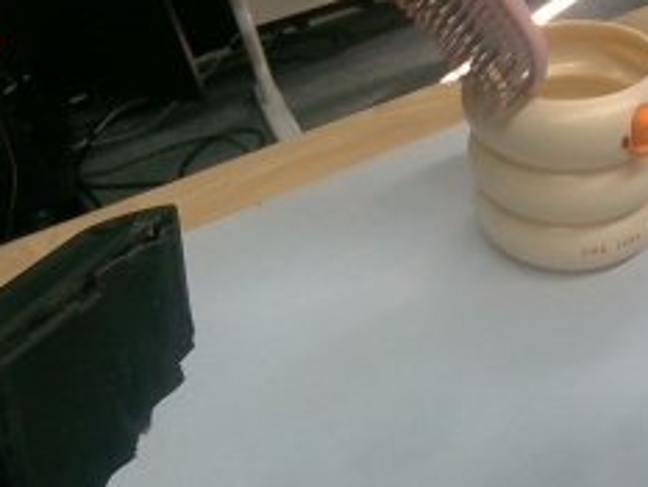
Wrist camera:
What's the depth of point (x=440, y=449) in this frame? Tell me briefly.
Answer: Estimated at 24.9 cm.
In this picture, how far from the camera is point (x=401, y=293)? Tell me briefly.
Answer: 31.6 cm or so.
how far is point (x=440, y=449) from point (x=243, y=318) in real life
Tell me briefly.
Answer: Estimated: 13.1 cm.
